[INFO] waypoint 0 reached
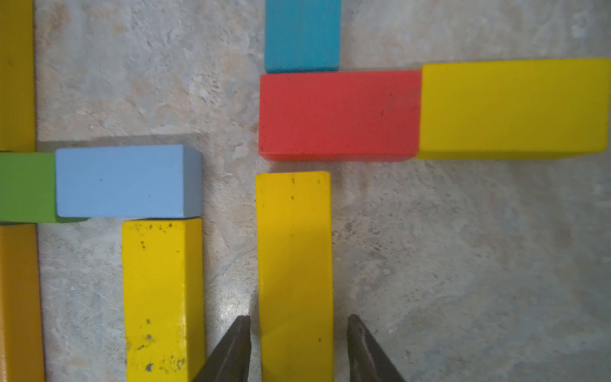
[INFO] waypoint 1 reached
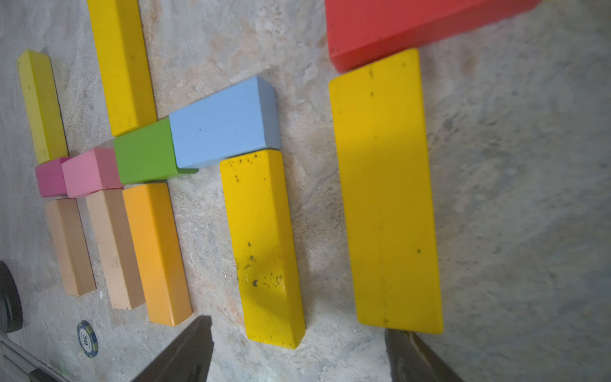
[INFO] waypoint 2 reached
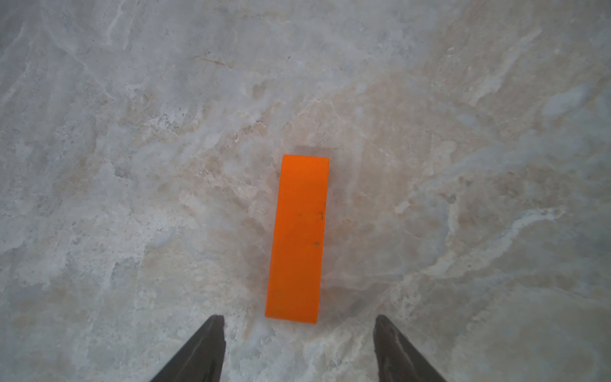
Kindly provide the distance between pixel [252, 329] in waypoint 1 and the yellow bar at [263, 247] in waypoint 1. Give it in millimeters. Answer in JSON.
{"result_mm": 44}

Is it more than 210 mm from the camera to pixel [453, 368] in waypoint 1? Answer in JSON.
{"result": false}

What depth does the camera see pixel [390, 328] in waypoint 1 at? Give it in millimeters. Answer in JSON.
{"result_mm": 82}

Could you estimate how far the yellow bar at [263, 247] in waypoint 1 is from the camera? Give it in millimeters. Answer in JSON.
{"result_mm": 104}

